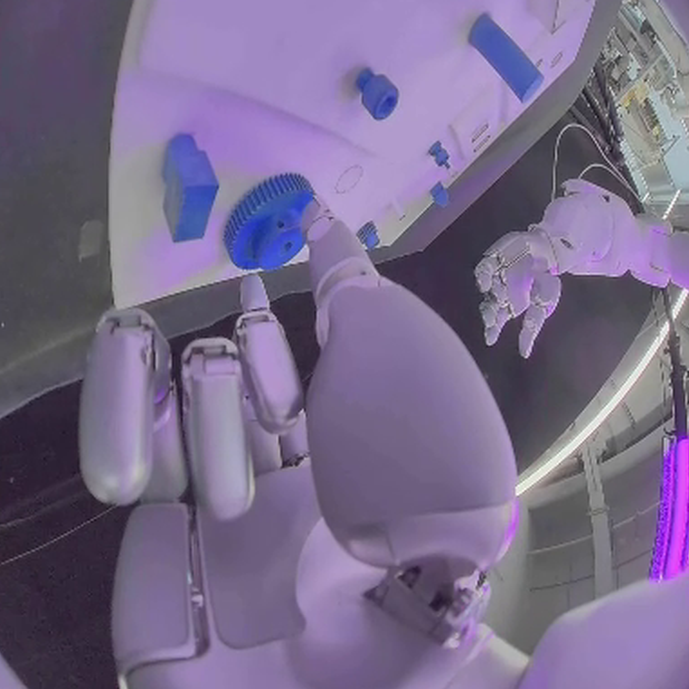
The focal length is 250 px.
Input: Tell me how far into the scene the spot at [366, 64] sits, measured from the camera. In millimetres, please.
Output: The spot at [366, 64] sits about 69 millimetres away.
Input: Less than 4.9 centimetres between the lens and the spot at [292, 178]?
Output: No
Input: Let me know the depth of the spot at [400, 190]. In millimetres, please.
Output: Maybe 235 millimetres.
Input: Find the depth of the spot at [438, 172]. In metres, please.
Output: Maybe 0.254 metres.
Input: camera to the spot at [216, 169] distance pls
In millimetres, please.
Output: It's roughly 82 millimetres from the lens.
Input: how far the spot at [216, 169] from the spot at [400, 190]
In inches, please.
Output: 8.1 inches
